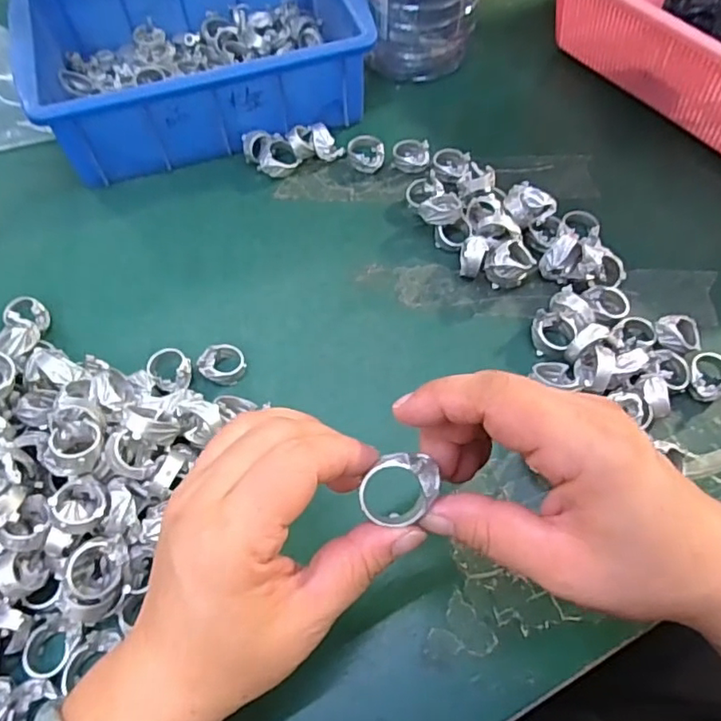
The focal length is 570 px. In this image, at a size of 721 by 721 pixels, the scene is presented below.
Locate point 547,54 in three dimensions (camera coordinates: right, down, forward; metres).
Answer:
(0.162, -0.265, 0.497)

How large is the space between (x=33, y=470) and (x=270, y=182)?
0.834 feet

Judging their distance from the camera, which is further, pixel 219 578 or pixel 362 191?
pixel 362 191

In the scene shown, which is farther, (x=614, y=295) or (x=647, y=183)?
(x=647, y=183)

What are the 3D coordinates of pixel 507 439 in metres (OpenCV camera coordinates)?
(0.049, 0.027, 0.193)

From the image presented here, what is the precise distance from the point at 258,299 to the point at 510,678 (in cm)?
25.6

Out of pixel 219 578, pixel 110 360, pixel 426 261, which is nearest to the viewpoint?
pixel 219 578

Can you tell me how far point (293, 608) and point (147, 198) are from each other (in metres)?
0.335

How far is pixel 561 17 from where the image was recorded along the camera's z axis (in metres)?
0.460

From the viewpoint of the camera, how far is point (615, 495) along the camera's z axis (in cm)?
18.1

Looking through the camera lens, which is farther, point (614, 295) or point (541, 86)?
point (541, 86)

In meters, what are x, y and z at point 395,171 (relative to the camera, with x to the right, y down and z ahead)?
(0.026, -0.140, 0.427)

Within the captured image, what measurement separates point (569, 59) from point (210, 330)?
1.255 feet

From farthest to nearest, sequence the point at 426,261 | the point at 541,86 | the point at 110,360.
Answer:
the point at 541,86 → the point at 426,261 → the point at 110,360

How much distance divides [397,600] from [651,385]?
0.179 m

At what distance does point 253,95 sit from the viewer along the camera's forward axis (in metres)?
0.407

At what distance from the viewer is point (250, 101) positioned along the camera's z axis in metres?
0.411

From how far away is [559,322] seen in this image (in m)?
0.351

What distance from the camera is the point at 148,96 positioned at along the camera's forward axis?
378 mm

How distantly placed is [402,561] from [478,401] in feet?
0.435

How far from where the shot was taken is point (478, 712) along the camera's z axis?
0.850 feet

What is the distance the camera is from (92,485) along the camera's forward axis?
0.926 feet

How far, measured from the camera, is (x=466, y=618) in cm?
27.9
